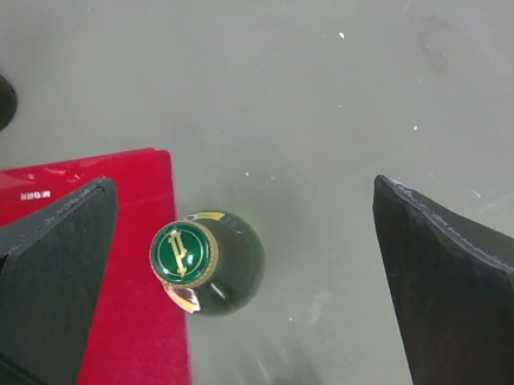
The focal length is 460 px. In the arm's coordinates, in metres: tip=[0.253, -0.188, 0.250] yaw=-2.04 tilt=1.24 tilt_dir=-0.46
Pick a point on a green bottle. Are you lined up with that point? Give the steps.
Green bottle: pixel (207, 261)
Where the gripper would land if it went straight down: (253, 242)
Gap right in the picture ≈ -0.017 m
Gap up in the picture ≈ -0.018 m
Picture right, in the arm's axes = (cos(yaw), sin(yaw)) = (cos(-2.04), sin(-2.04)) = (-0.452, -0.892)
Picture up, in the arm's axes = (-sin(yaw), cos(yaw)) = (0.892, -0.452)
Move = gap right * picture right + gap up * picture up = -0.017 * (-0.452, -0.892) + (-0.018) * (0.892, -0.452) = (-0.008, 0.023) m
New position = tip + move = (0.253, -0.188) + (-0.008, 0.023) = (0.245, -0.165) m
Length of the move = sqrt((-0.008)^2 + 0.023^2) = 0.024 m
Lined up (within 0.02 m)? 0.024 >= 0.02, so no
